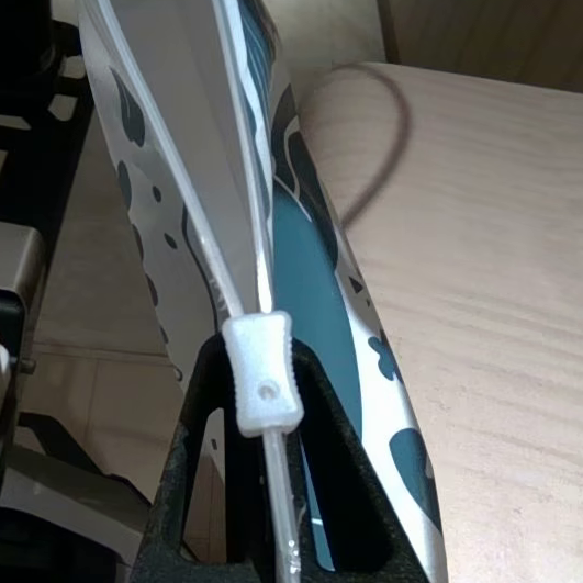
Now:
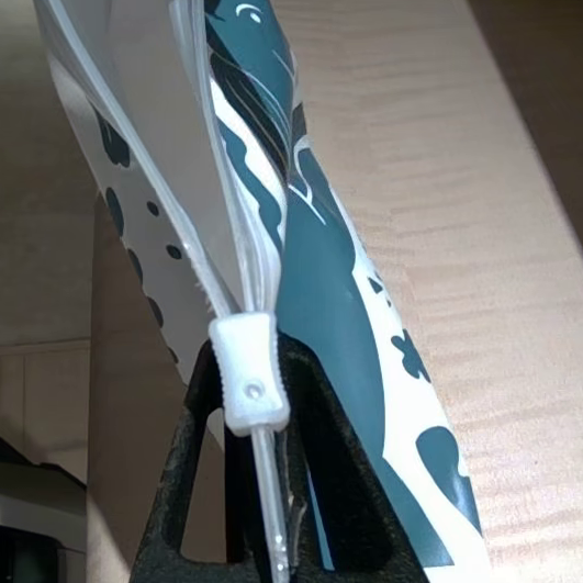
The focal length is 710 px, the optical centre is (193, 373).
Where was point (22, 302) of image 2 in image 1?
[107, 308]
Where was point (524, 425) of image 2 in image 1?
out of view
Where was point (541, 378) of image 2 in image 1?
out of view
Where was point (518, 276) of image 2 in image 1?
out of view
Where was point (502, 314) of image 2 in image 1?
out of view
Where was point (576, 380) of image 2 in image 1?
out of view
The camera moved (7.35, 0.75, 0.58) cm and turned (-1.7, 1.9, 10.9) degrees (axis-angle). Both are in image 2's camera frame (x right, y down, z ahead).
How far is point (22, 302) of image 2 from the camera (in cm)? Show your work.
Same point in image 1: (107, 308)
Lens distortion: small
With the camera's turn undone = (107, 308) rotated by (1.7, -1.9, -10.9) degrees = (70, 306)
Parallax in x = 70 - 22 = 48 px
Pixels from centre = 70 - 193 = -123 px
Depth = (focal length * move right - pixels from centre * move ahead) / parallax = (710 * 7.35 - (-123) * 0.58) / 48 = (5218.5 - (-71.34)) / 48 = 5289.84 / 48 = 110.2 cm
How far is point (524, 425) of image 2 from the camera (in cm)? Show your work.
Same point in image 1: out of view, so can't triangulate
Depth by eye ≈ 25.1 cm
